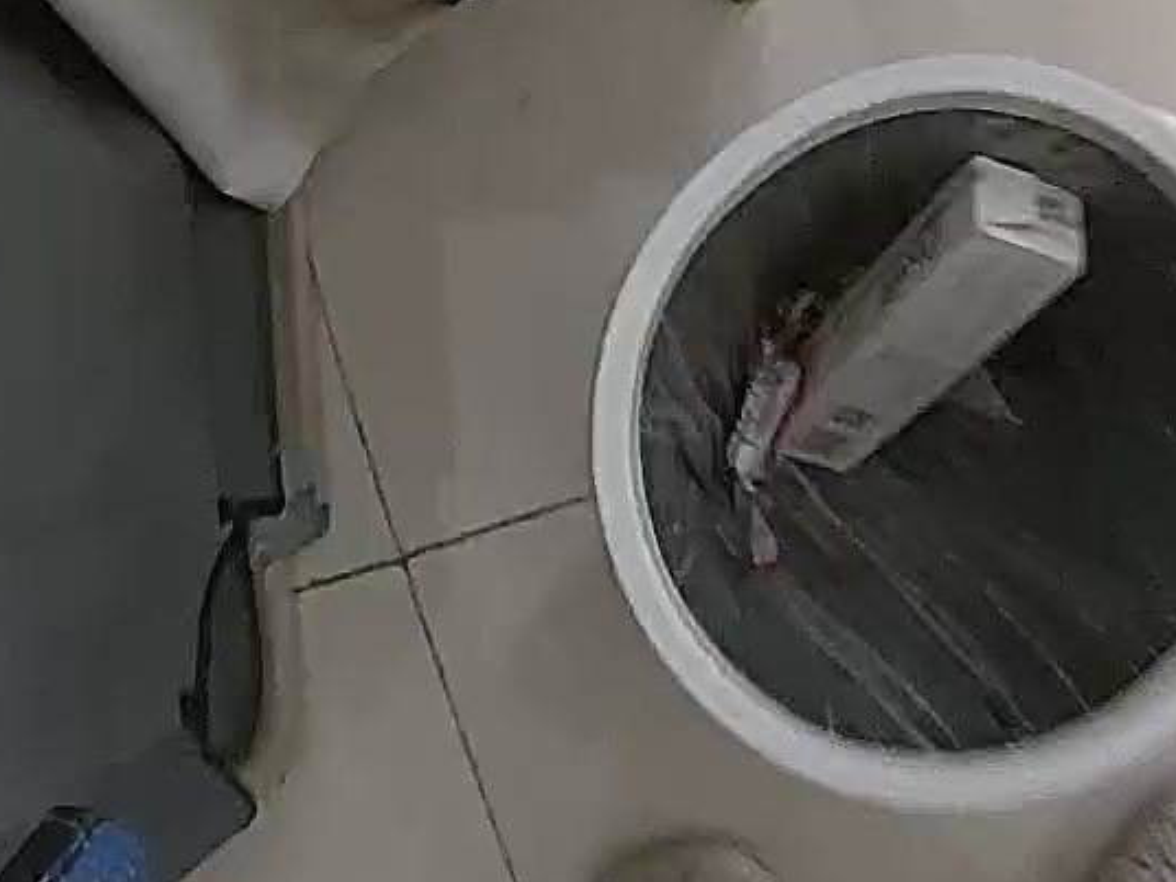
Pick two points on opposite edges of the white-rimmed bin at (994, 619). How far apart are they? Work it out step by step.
Real span ≈ 24.6 cm
Edge pixels: (831, 788), (1052, 69)
Span in pixels = √((1052 - 831)² + (788 - 69)²) = 752 px
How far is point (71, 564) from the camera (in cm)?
46.1
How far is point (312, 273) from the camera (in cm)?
67.7
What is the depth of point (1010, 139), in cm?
45.1
